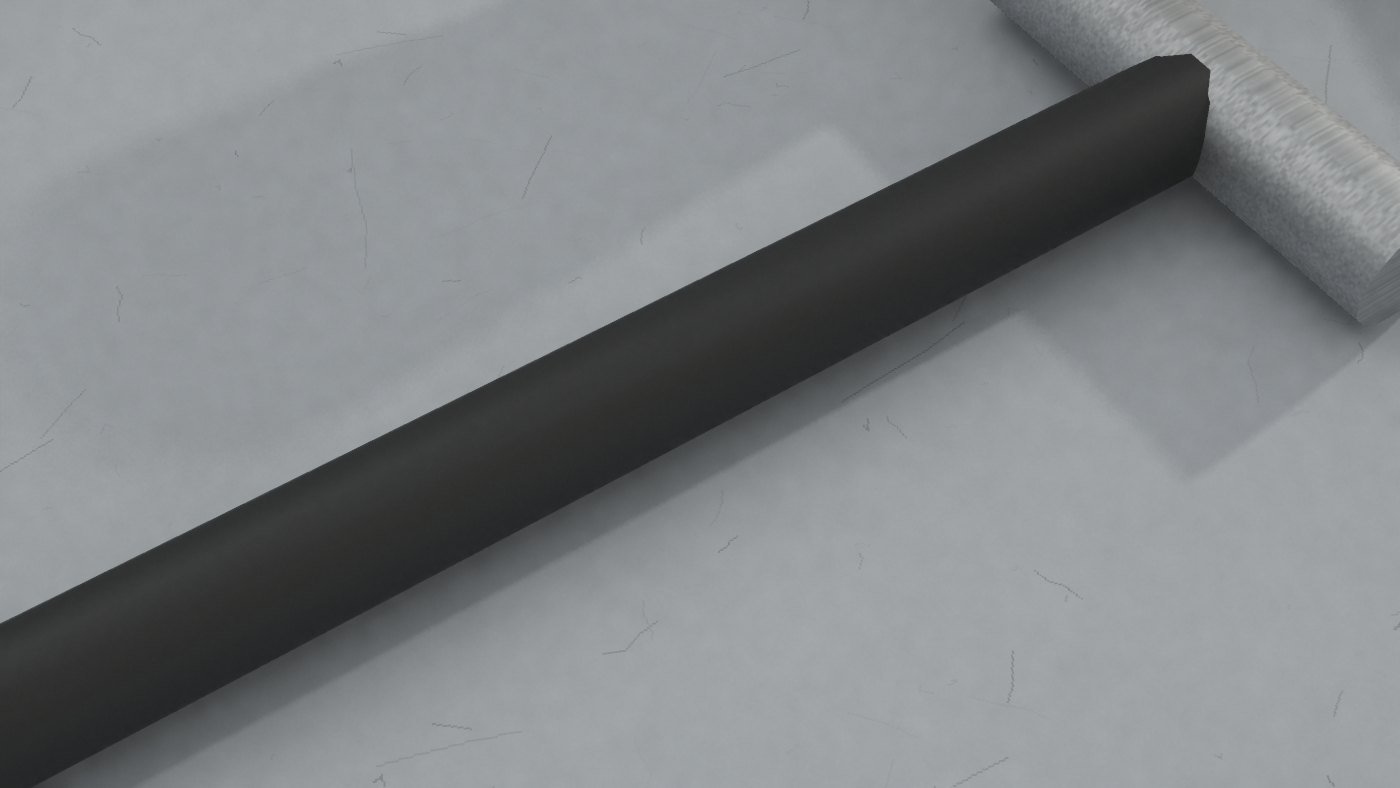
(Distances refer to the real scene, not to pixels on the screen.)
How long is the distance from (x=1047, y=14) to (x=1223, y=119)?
1.86 inches

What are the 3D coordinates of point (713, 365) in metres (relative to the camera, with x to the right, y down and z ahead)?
(0.002, -0.005, 0.306)

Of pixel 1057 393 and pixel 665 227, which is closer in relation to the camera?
pixel 1057 393

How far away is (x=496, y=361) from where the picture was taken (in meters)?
0.335

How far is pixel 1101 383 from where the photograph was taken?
1.085 feet

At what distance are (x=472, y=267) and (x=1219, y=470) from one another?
14.5 cm

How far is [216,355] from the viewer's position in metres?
0.336

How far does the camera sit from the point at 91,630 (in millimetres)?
270

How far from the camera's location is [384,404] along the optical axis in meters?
0.328

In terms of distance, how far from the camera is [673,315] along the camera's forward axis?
1.010 feet

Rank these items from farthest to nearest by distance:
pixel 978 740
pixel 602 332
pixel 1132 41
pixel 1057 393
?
pixel 1132 41
pixel 1057 393
pixel 602 332
pixel 978 740

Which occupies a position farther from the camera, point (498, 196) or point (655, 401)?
point (498, 196)

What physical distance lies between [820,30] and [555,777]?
0.184 meters

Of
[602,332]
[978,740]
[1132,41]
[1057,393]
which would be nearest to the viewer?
[978,740]

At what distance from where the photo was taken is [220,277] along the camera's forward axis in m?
0.348

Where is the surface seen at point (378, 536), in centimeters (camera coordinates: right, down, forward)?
(-5.1, 2.3, 28.5)

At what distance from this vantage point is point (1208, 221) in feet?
1.167

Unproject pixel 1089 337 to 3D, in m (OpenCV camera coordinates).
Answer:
(0.073, -0.011, 0.338)

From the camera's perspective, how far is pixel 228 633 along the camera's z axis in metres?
0.276

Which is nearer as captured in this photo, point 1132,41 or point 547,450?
point 547,450

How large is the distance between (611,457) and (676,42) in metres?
0.124

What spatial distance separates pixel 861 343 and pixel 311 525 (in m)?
0.103

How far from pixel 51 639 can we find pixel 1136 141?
0.689 ft
